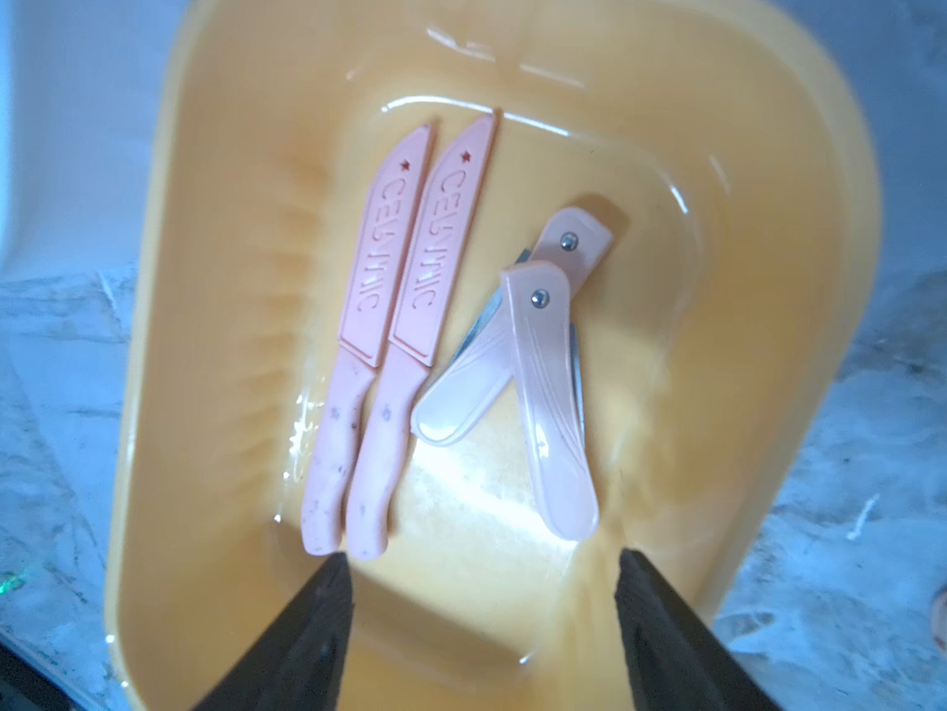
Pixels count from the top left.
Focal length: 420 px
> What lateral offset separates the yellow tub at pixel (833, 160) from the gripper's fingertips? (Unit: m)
0.064m right or so.
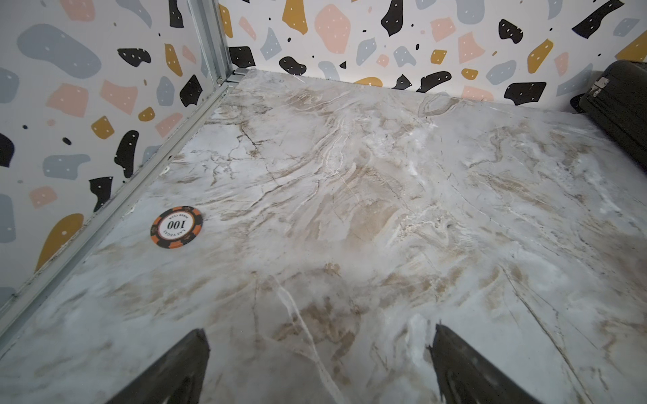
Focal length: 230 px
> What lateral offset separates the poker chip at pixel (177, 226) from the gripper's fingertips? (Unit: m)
0.121m left or so.
